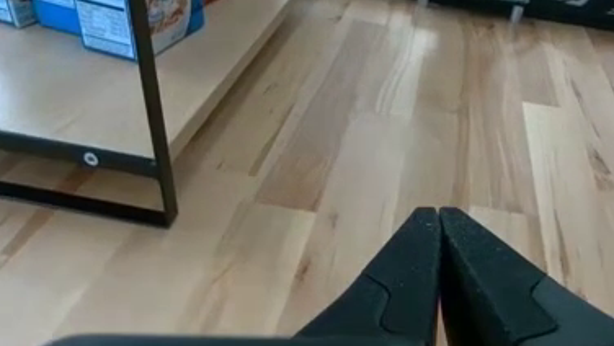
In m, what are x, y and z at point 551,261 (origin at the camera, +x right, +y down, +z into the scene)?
(0.134, 0.050, 0.277)

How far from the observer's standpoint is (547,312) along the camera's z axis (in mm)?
61

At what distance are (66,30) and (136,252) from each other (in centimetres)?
17.4

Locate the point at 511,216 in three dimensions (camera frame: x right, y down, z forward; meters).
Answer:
(0.123, 0.026, 0.306)

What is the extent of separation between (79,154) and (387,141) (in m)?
0.187

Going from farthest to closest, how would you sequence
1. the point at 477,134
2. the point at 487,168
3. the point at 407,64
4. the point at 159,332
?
the point at 407,64
the point at 477,134
the point at 487,168
the point at 159,332

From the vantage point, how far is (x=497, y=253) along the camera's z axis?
0.080m

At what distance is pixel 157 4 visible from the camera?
13.59 inches

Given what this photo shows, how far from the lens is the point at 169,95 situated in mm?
319

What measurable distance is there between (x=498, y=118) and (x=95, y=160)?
27.9 cm

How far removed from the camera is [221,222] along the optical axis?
0.300 m

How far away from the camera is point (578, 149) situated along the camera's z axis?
0.365 m

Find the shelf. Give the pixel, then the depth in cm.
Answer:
(18, 88), 31.8 cm

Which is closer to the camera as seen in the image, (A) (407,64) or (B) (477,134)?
(B) (477,134)

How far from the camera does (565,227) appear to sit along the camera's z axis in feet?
0.980

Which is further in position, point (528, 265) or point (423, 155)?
point (423, 155)

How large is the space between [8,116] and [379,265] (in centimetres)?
27.4

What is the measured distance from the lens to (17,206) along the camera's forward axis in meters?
0.308
